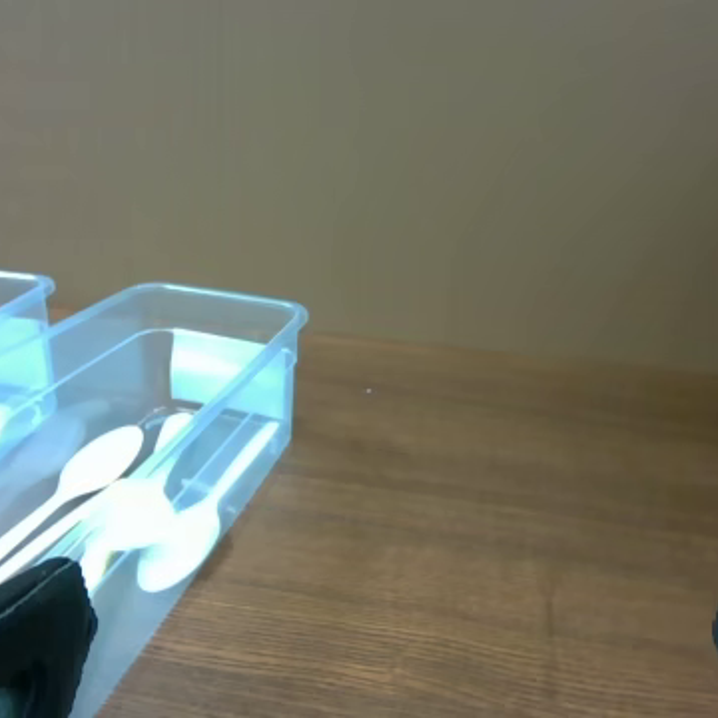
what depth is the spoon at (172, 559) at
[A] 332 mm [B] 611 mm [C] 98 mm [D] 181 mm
[A] 332 mm

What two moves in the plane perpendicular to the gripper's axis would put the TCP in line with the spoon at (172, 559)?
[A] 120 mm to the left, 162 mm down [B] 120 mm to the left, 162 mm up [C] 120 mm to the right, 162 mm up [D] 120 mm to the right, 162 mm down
[A] 120 mm to the left, 162 mm down

